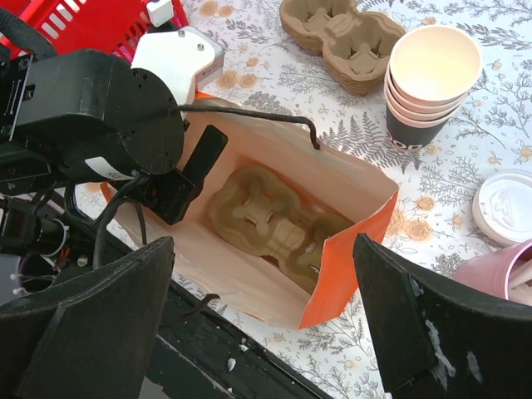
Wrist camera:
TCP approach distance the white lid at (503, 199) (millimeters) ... 180
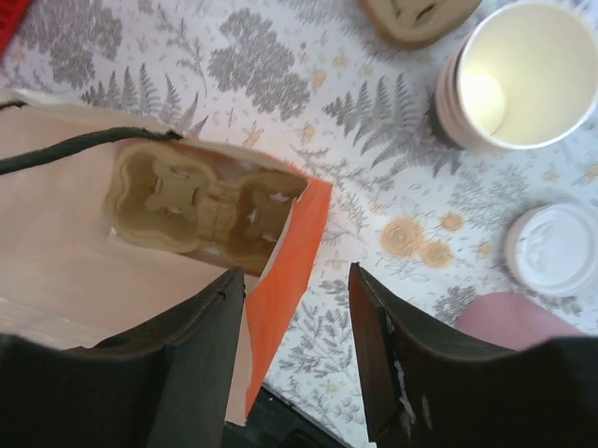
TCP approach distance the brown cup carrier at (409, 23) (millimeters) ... 288
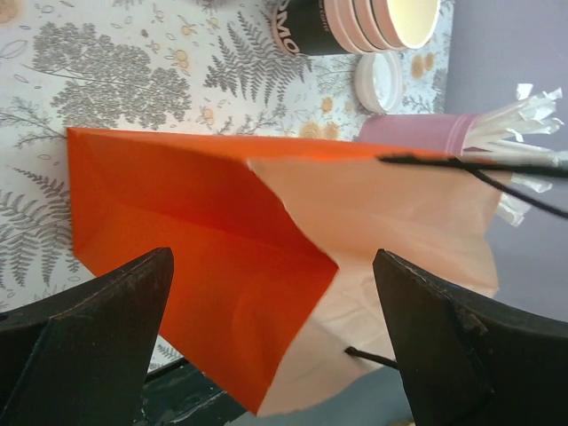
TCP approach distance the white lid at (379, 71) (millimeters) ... 396
